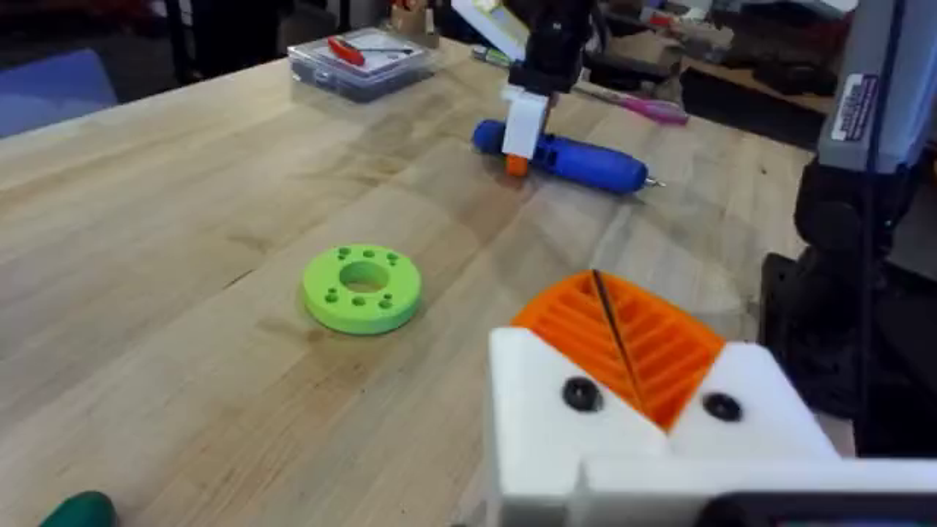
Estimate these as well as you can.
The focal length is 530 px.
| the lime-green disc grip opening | 8.3 centimetres |
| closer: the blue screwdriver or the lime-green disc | the lime-green disc |
